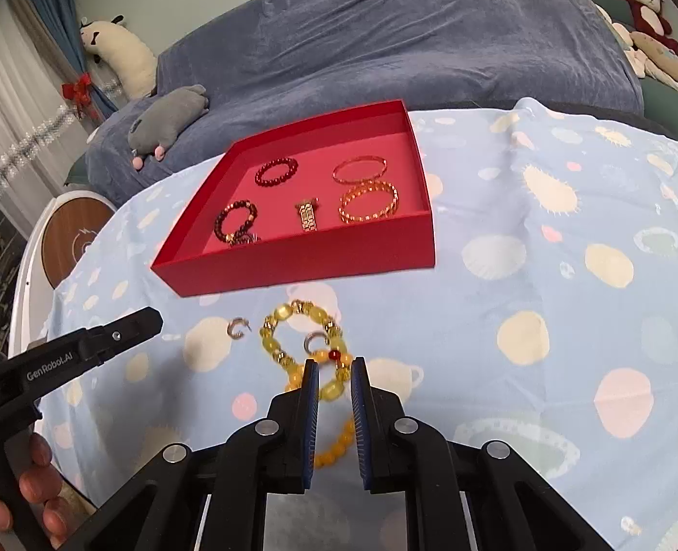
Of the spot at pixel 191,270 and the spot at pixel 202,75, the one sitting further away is the spot at pixel 202,75.
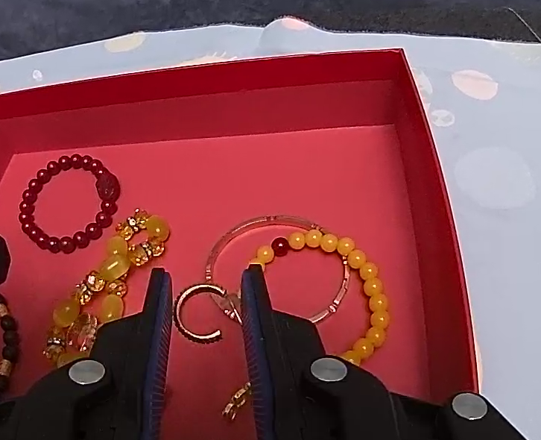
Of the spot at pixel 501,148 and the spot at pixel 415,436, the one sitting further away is the spot at pixel 501,148.
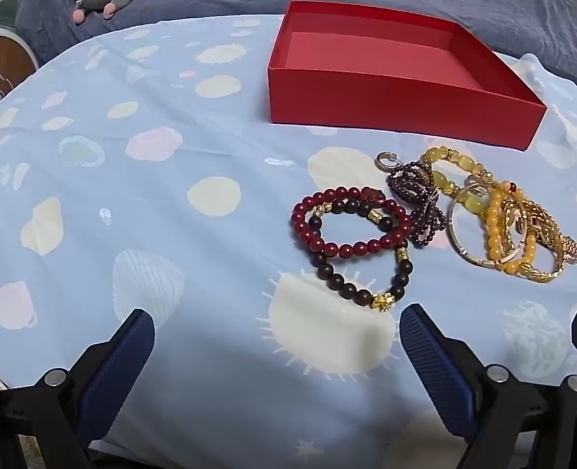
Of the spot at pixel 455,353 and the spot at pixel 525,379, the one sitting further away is the spot at pixel 525,379.
